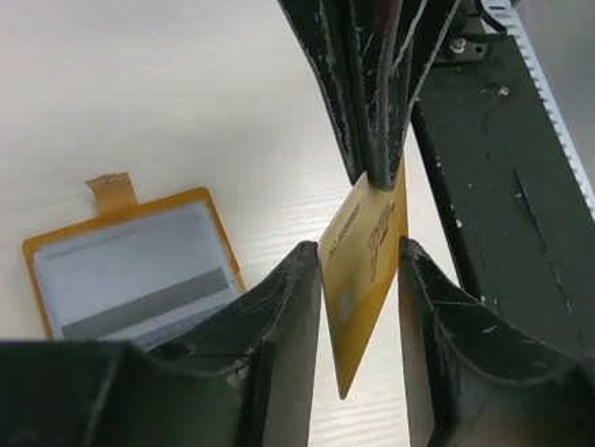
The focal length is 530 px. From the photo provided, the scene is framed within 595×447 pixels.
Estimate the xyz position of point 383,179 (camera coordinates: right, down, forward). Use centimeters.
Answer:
(2.6, -1.3, 15.6)

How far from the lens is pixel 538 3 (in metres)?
0.463

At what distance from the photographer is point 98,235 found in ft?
1.007

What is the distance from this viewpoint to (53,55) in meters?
0.344

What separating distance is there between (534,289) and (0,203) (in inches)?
13.26

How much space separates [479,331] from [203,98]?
0.307 m

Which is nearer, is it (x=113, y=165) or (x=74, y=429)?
(x=74, y=429)

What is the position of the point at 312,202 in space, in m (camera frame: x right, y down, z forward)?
(0.010, -0.014, 0.350)

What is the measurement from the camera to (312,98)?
1.234 ft

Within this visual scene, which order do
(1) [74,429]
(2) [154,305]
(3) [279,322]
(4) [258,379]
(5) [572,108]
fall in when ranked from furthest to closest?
(5) [572,108], (2) [154,305], (3) [279,322], (4) [258,379], (1) [74,429]

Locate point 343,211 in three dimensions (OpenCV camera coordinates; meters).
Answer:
(0.012, -0.003, 0.139)

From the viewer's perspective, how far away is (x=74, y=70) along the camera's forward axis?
1.130 ft

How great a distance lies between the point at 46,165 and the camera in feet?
1.054

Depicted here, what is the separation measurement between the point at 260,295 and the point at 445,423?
0.159 ft

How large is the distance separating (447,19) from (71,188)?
242 mm

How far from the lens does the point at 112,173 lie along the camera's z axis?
0.309 metres

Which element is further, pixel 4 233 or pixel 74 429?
pixel 4 233

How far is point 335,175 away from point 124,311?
155 mm

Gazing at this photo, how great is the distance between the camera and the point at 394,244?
0.610ft

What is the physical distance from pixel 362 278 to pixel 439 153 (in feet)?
0.816

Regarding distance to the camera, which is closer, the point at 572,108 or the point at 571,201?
the point at 571,201

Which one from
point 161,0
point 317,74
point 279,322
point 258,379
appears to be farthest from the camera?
point 161,0

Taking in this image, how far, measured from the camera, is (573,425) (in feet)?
0.110
